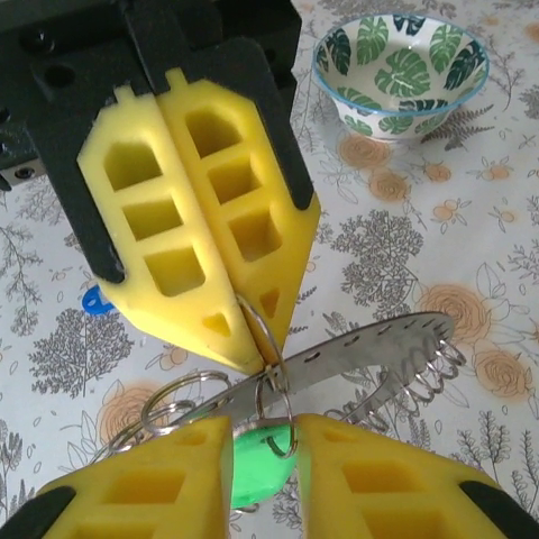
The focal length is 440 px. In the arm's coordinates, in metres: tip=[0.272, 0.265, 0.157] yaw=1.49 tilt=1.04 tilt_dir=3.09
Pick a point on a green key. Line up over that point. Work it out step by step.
Green key: pixel (262, 474)
Where the gripper would land: (267, 448)
Error right in the image ≈ -0.002 m
Error up in the image ≈ -0.003 m
Image right, in the arm's axes = (cos(yaw), sin(yaw)) = (cos(1.49), sin(1.49)) = (0.081, 0.997)
Image up, in the arm's axes = (-sin(yaw), cos(yaw)) = (-0.997, 0.081)
Move = error right × image right + error up × image up = -0.002 × (0.081, 0.997) + (-0.003) × (-0.997, 0.081) = (0.003, -0.002) m
Goal = tip + move = (0.272, 0.265) + (0.003, -0.002) = (0.275, 0.263) m
Length of the move = √(0.003² + (-0.002)²) = 0.004 m
Lined up to begin with (within 0.02 m)? 0.004 < 0.02, so yes
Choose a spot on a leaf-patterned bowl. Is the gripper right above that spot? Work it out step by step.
Leaf-patterned bowl: pixel (396, 72)
Where the gripper would land: (267, 448)
Error right in the image ≈ 0.110 m
Error up in the image ≈ 0.314 m
Image right, in the arm's axes = (cos(yaw), sin(yaw)) = (cos(1.49), sin(1.49)) = (0.081, 0.997)
Image up, in the arm's axes = (-sin(yaw), cos(yaw)) = (-0.997, 0.081)
Move = error right × image right + error up × image up = 0.110 × (0.081, 0.997) + 0.314 × (-0.997, 0.081) = (-0.304, 0.135) m
Goal = tip + move = (0.272, 0.265) + (-0.304, 0.135) = (-0.032, 0.400) m
Length of the move = √((-0.304)² + 0.135²) = 0.333 m
Lined up (within 0.02 m)? 0.333 ≥ 0.02, so no
